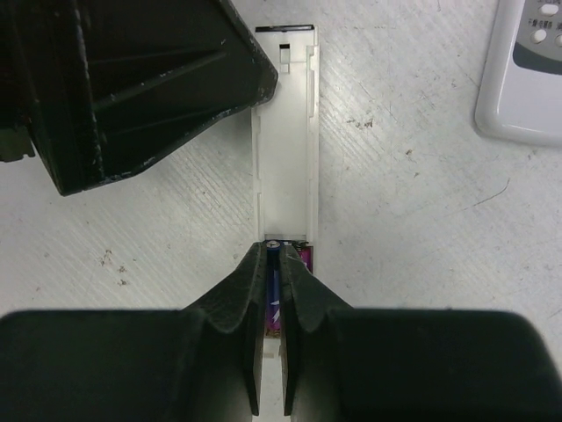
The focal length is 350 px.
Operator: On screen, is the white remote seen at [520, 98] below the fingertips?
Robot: no
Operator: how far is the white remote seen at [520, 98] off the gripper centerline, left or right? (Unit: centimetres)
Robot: right 10.3
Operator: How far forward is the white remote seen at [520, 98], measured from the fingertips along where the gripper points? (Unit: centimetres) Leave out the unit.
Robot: 4.5
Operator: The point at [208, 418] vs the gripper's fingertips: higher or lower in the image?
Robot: lower
